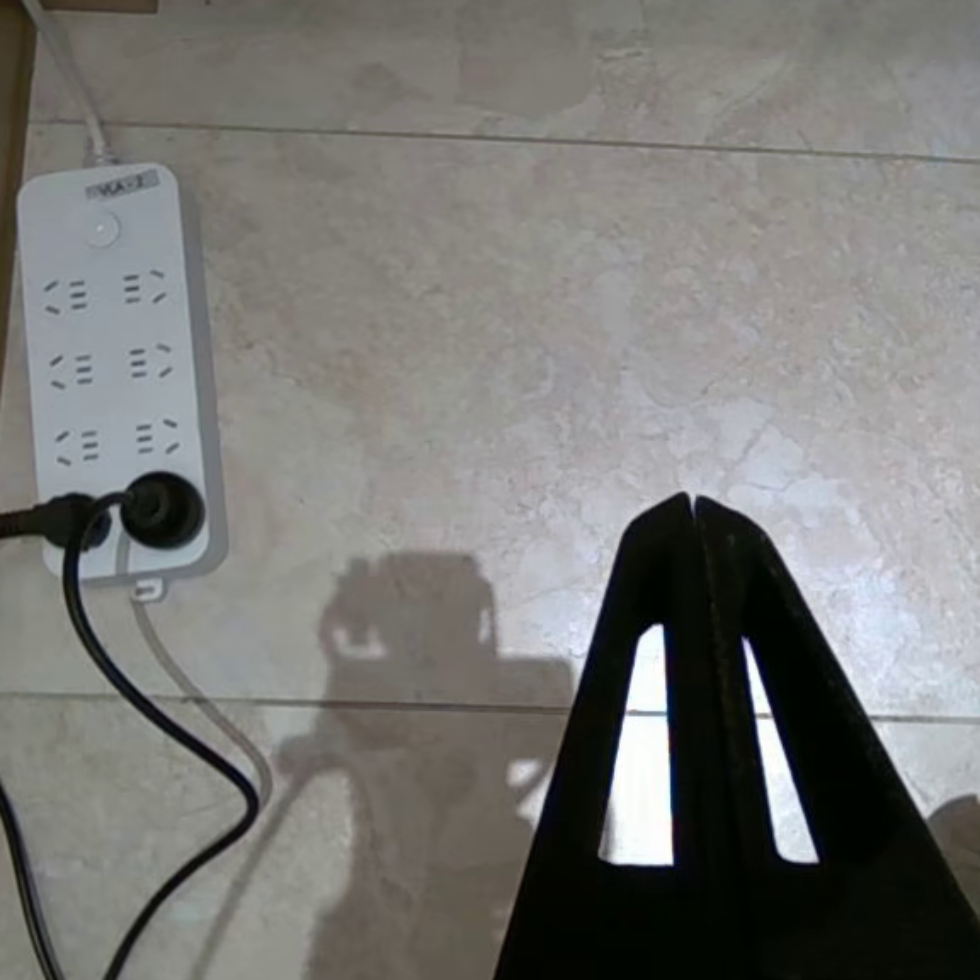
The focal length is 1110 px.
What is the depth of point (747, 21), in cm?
66.1
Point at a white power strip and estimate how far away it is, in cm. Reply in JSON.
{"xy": [116, 319], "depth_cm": 59.3}
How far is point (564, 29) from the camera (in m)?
0.655
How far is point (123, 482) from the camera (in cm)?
58.3
